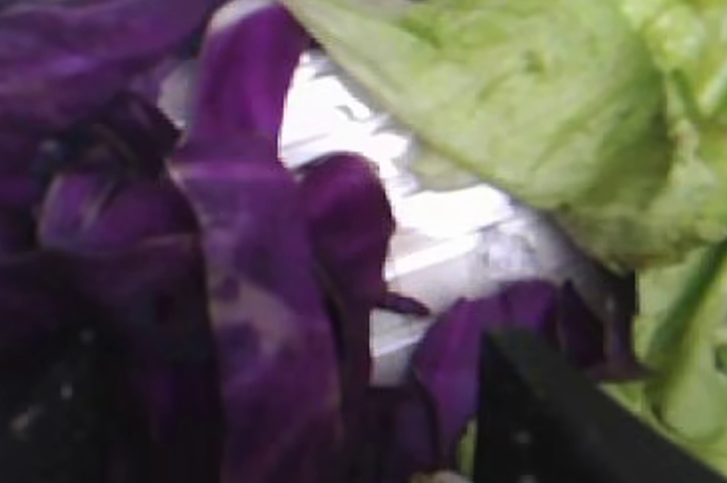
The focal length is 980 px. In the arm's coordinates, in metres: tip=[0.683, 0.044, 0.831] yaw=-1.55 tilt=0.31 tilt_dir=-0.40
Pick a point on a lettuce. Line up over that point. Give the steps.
Lettuce: at (684, 100)
Going straight down, the gripper lands at: (290, 392)
Offset right in the image ≈ 0.052 m
Offset up in the image ≈ 0.037 m
Image right, in the arm's axes = (cos(yaw), sin(yaw)) = (cos(-1.55), sin(-1.55)) = (0.021, -1.000)
Image up, in the arm's axes = (-sin(yaw), cos(yaw)) = (1.000, 0.021)
Move = offset right × image right + offset up × image up = 0.052 × (0.021, -1.000) + 0.037 × (1.000, 0.021) = (0.038, -0.051) m
Goal = tip + move = (0.683, 0.044) + (0.038, -0.051) = (0.721, -0.007) m
Distance to move = √(0.038² + (-0.051)²) = 0.064 m
Already lined up (within 0.02 m)? 0.064 ≥ 0.02, so no
